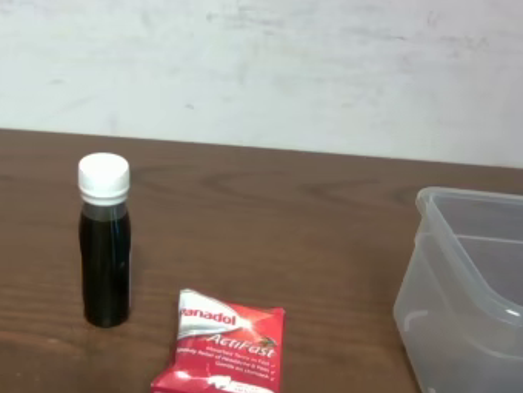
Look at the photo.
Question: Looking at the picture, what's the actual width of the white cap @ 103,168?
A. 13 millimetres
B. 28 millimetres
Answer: B.

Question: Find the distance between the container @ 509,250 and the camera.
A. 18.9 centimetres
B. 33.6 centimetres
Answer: B.

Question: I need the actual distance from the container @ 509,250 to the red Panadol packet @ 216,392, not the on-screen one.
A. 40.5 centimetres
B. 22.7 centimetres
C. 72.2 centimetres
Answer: B.

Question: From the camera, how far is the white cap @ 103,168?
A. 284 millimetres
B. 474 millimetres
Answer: A.

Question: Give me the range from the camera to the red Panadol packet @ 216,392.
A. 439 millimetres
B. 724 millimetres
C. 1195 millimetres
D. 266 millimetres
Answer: D.

